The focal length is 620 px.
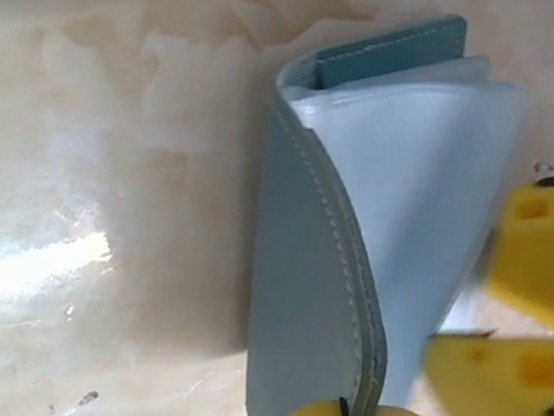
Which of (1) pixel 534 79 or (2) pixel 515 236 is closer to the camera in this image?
(2) pixel 515 236

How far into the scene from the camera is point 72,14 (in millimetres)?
140

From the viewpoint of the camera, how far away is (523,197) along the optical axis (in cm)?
18.5

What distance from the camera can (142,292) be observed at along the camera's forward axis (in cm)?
17.7

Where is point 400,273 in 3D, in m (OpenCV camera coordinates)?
(0.034, 0.018, 0.167)

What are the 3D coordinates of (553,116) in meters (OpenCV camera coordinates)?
(0.104, -0.035, 0.223)

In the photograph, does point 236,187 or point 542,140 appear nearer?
point 236,187

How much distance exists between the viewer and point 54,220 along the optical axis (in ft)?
0.516

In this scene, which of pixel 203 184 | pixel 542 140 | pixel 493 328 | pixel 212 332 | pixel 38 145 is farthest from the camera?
pixel 493 328

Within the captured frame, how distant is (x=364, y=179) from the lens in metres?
0.153

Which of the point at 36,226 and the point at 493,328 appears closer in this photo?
the point at 36,226

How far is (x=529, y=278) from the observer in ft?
0.602

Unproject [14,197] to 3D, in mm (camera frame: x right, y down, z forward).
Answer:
(-60, -2, 151)

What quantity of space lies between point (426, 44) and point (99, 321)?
0.392 ft

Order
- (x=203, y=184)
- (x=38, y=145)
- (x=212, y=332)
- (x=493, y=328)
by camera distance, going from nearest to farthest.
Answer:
(x=38, y=145) → (x=203, y=184) → (x=212, y=332) → (x=493, y=328)

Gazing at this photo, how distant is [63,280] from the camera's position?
16.5 cm

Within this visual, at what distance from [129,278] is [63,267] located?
18 mm

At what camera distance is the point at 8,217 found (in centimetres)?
15.2

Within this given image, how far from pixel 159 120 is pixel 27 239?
43mm

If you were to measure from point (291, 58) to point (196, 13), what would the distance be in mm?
28

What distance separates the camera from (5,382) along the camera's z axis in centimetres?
16.9

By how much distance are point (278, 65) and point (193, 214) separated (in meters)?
0.046

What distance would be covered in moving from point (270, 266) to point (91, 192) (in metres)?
0.048
